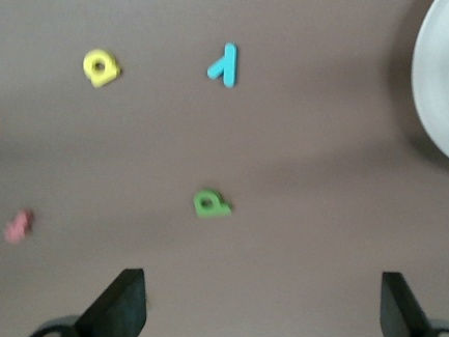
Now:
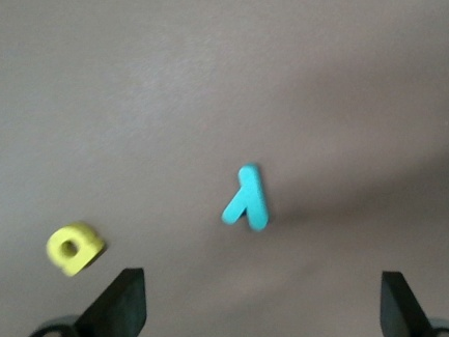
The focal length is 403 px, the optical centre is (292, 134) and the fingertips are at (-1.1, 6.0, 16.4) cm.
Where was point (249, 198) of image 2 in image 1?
[227, 65]
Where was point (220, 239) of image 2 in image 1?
[201, 86]
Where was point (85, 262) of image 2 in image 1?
[107, 80]
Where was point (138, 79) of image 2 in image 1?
out of view
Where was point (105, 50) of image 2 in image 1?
out of view
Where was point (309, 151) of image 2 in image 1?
[271, 47]
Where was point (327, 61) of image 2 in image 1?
out of view
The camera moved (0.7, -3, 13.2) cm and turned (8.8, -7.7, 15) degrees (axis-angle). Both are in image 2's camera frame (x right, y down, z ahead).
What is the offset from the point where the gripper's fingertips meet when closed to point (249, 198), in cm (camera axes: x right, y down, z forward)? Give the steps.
Same point in image 1: (227, 65)
Lens distortion: small
With the camera's turn undone = (227, 65) rotated by (-8.8, 7.7, -15) degrees = (274, 139)
Parallax in y = 139 - 198 = -59 px
Pixels from centre = 139 - 134 = 5 px
Depth = (focal length · move down - pixels from centre · move ahead) / parallax = (403 · (-3) - 5 · 13.2) / (-59) = (-1209 - 66) / (-59) = -1275 / (-59) = 21.6 cm
Right of the camera = (x - centre x) · depth / focal length = (249 - 292) · 21.6 / 403 = -2.3 cm
Down from the camera = (y - centre y) · depth / focal length = (198 - 134) · 21.6 / 403 = 3.4 cm
Offset = (right, down, depth) - fingertips = (-2.3, 3.4, 21.6) - (-1.1, 6.0, 16.4) = (-1.2, -2.6, 5.2) cm
Between the fingers? no
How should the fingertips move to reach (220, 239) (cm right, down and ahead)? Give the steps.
Same point in image 1: (201, 86)
Lens distortion: small
With the camera's turn undone = (201, 86) rotated by (-8.8, 7.7, -15) degrees = (255, 165)
Parallax in y = 165 - 239 = -74 px
Pixels from centre = 165 - 134 = 31 px
Depth = (focal length · move down - pixels from centre · move ahead) / parallax = (403 · (-3) - 31 · 13.2) / (-74) = (-1209 - 409.2) / (-74) = -1618.2 / (-74) = 21.9 cm
Right of the camera = (x - centre x) · depth / focal length = (220 - 292) · 21.9 / 403 = -3.9 cm
Down from the camera = (y - centre y) · depth / focal length = (239 - 134) · 21.9 / 403 = 5.7 cm
Offset = (right, down, depth) - fingertips = (-3.9, 5.7, 21.9) - (-1.1, 6.0, 16.4) = (-2.8, -0.3, 5.5) cm
Between the fingers? no
